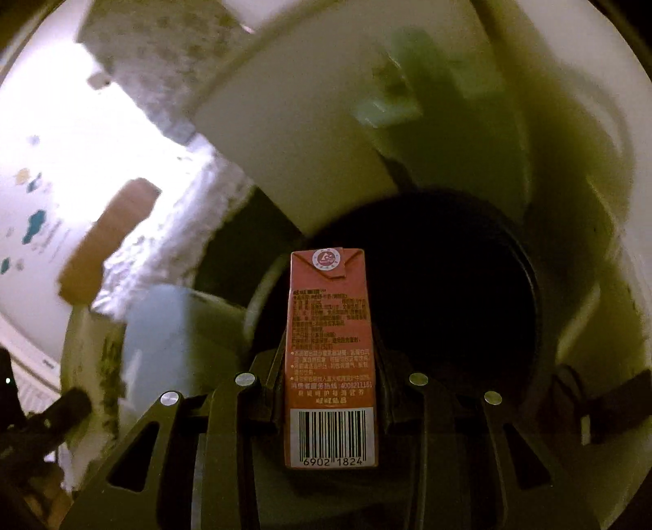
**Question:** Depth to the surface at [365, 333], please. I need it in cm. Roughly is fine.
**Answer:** Estimated at 9 centimeters.

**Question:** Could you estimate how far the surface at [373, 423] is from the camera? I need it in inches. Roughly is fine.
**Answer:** Depth: 3 inches.

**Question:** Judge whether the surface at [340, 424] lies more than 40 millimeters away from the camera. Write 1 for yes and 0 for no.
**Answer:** 1

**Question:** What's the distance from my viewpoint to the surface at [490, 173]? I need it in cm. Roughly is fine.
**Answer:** The camera is 21 centimeters from the surface at [490, 173].

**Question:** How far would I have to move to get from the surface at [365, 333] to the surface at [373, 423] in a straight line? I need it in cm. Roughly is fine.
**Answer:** Close to 3 centimeters.

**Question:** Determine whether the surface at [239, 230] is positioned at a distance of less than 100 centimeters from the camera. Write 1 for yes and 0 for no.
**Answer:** 1

